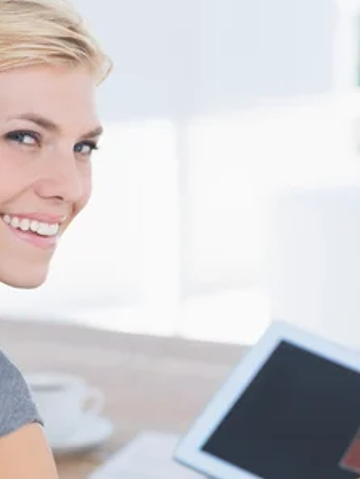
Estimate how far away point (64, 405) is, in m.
2.519
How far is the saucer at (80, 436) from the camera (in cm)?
251.8
